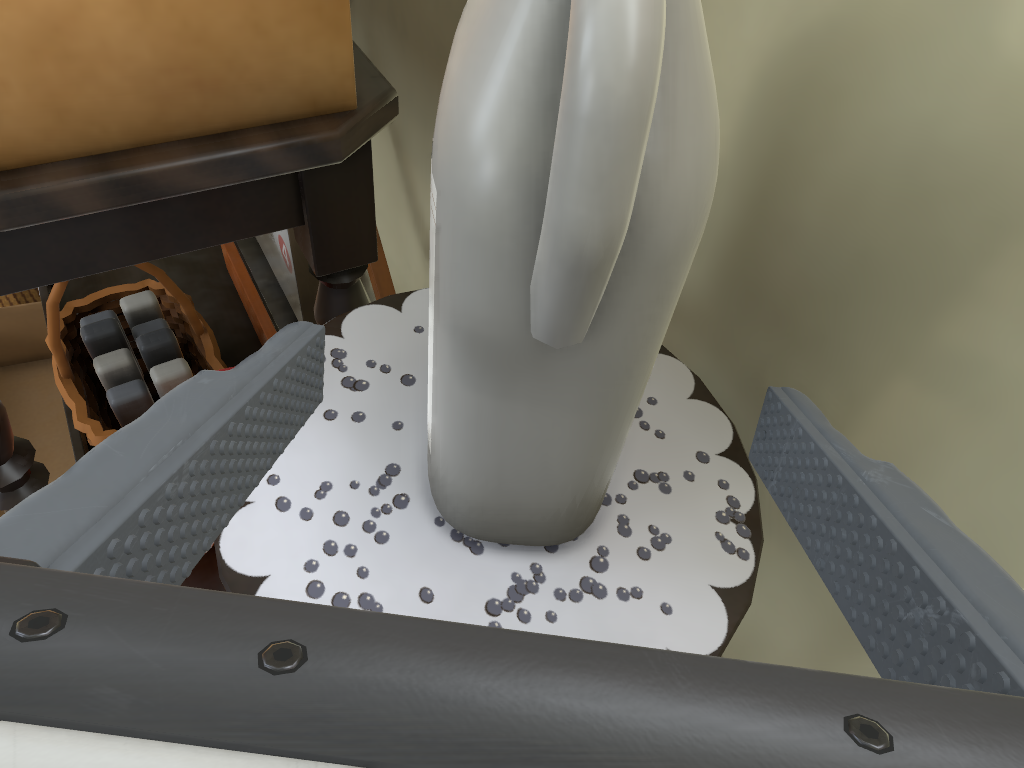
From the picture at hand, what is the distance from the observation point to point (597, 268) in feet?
0.570

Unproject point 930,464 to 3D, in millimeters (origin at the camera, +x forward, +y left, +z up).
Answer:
(360, -214, -41)

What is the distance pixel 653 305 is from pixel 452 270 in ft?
0.201

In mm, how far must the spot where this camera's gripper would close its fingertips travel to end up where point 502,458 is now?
64

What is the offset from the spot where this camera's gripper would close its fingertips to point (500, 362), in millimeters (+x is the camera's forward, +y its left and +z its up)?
(18, 12, 10)

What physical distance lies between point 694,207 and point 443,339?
0.093 m

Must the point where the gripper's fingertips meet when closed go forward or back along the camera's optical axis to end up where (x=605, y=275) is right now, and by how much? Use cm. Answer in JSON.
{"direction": "back", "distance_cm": 3.0}

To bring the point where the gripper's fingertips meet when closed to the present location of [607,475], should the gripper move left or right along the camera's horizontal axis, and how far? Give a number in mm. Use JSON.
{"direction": "right", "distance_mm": 31}

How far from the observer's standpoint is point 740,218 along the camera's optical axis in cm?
41.9

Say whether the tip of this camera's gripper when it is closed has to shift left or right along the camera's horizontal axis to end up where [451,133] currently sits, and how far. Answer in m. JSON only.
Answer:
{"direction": "left", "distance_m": 0.025}

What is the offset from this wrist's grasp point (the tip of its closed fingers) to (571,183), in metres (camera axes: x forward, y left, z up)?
(-0.050, -0.005, 0.048)

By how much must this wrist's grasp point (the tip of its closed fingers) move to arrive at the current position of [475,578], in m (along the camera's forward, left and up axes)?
(0.101, 0.025, -0.083)

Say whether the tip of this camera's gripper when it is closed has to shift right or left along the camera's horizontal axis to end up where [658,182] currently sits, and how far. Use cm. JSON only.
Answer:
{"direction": "right", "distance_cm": 2.9}

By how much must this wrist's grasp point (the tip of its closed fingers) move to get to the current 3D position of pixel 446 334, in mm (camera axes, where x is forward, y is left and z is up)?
(26, 31, 19)

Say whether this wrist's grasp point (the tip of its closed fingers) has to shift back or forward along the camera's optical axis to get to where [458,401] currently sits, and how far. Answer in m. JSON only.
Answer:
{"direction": "forward", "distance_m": 0.043}

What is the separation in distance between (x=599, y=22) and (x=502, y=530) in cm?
21.4

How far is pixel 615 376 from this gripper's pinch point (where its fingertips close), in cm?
3.4

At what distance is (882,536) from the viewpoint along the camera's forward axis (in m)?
0.135

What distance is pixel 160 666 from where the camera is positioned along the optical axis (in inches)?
2.61

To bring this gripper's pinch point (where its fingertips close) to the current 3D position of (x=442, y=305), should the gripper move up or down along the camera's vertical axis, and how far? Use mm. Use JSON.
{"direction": "up", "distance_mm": 28}
